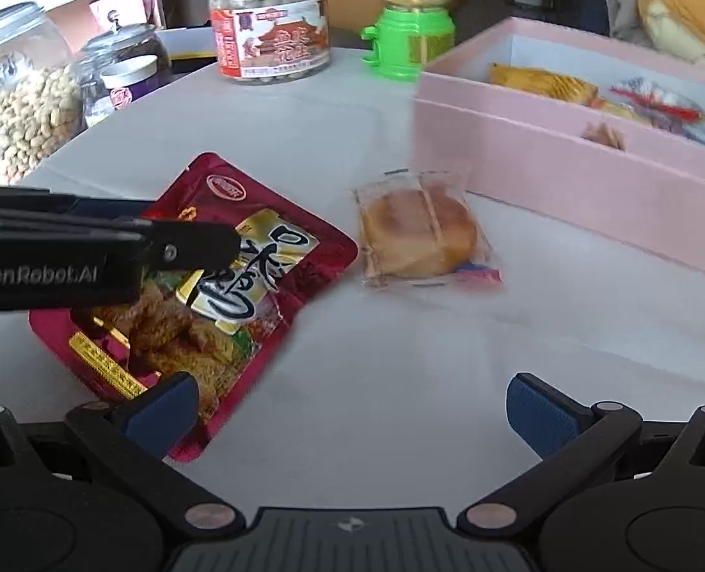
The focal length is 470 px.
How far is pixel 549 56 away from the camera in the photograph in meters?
0.353

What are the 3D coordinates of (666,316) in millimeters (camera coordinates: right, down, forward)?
(148, 16, 190)

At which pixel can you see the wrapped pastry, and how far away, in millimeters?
(418,232), 212 millimeters

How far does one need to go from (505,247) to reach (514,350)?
6.6 cm

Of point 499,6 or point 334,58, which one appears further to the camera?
point 499,6

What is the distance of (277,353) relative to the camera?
0.625 feet

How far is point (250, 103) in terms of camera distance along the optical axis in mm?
390

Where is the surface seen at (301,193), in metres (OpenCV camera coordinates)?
(-0.030, -0.054, 0.277)

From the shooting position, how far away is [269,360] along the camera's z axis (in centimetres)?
18.8

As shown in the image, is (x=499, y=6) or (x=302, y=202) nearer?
(x=302, y=202)

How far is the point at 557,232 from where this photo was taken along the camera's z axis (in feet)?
0.786

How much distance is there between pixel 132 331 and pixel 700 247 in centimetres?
26.9

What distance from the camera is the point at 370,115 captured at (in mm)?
356

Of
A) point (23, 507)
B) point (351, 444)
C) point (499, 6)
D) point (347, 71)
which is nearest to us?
point (23, 507)

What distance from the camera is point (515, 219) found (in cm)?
24.9

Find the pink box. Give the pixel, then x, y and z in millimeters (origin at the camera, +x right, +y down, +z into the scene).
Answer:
[588, 171], at (121, -57, 218)

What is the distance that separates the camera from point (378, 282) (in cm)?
21.9

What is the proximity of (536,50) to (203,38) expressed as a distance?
2.738ft

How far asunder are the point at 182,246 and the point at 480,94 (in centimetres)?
16.8
